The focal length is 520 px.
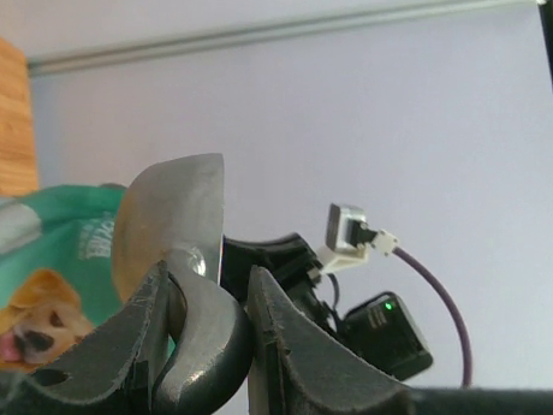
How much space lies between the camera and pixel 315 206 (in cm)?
96.6

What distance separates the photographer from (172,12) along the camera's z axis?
856 millimetres

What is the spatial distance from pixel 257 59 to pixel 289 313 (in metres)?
0.915

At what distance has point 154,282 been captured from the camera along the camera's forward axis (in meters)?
0.120

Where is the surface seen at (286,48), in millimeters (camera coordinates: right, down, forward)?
(16, -294, 973)

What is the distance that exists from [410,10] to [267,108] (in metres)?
0.308

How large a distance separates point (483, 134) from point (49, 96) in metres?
0.809

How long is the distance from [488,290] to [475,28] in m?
0.470

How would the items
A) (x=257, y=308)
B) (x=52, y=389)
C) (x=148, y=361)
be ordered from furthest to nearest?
1. (x=257, y=308)
2. (x=148, y=361)
3. (x=52, y=389)

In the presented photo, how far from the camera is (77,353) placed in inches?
3.19

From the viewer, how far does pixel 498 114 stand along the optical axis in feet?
3.199

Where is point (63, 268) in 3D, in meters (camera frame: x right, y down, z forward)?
(-0.157, 0.045, 0.366)

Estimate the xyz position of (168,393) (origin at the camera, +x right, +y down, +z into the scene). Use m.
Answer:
(-0.020, 0.035, 0.094)

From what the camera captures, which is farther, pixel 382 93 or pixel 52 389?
pixel 382 93

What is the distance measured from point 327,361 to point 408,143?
0.927m

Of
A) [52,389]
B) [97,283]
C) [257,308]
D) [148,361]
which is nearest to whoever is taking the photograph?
[52,389]

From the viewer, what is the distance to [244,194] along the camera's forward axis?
37.93 inches

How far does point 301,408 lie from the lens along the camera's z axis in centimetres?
6.6

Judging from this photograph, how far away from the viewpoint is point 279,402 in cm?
8.5

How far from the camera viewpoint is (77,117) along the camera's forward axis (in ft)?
3.154

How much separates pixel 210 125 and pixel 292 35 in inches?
8.79

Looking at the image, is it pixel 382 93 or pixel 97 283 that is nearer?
pixel 97 283
